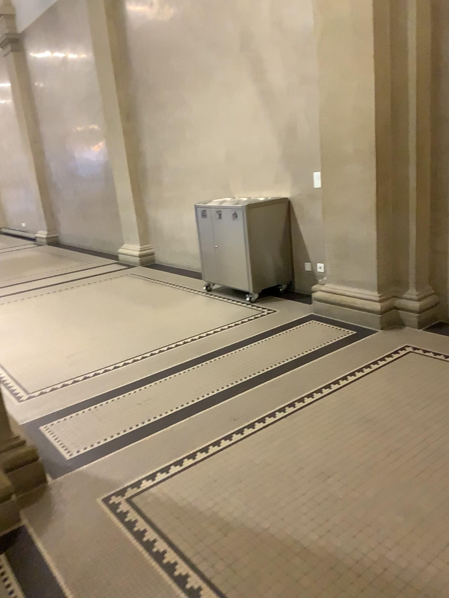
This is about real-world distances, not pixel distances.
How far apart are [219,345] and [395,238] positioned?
1.65m

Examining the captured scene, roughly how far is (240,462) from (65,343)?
2477 millimetres

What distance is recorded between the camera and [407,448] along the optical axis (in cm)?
242

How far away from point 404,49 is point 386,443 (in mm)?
2848

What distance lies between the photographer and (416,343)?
3662 millimetres

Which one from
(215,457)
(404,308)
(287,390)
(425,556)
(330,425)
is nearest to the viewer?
(425,556)

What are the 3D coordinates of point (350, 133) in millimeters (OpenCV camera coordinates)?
(1010, -1265, 3943)

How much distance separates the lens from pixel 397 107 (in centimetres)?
376

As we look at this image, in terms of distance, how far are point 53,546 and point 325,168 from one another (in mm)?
3416

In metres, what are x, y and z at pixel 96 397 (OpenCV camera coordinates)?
(-0.85, 0.70, 3.31)

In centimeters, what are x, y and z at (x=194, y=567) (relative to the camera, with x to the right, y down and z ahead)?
(-11, 103, 185)

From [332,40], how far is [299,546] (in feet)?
11.6

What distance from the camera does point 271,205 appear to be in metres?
4.91

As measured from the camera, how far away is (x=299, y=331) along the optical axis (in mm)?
4164

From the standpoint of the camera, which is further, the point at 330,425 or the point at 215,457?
the point at 330,425

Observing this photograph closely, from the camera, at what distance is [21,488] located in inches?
90.6

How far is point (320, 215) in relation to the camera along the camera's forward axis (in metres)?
4.43

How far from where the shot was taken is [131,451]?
2.66 metres

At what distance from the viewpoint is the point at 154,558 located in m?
1.91

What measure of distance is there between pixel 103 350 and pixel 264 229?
6.41 feet

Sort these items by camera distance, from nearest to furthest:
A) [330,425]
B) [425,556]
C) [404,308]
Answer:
[425,556], [330,425], [404,308]

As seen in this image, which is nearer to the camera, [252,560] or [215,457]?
[252,560]

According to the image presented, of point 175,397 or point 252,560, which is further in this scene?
point 175,397
